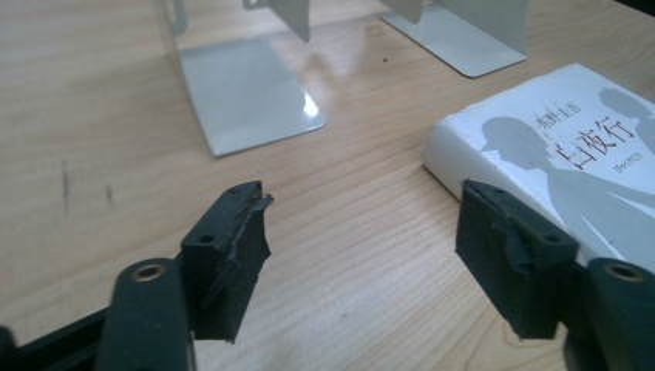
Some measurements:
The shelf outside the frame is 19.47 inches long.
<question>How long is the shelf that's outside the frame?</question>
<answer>The shelf outside the frame is 19.47 inches long.</answer>
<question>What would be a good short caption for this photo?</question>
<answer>Gripper reaching toward a white book</answer>
<question>Where along the depth axis is the book at (556, 139), counting from the camera? Answer in mm. A rough figure will do. Answer in JSON.</question>
<answer>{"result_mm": 193}</answer>
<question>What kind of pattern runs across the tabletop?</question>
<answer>Wood grain</answer>
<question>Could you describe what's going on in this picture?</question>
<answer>Two black gripper fingers reach over a light wooden surface, with a thick white book lying to the right. Behind them stand light grey metal pieces with flat bases, which look like bookends.</answer>
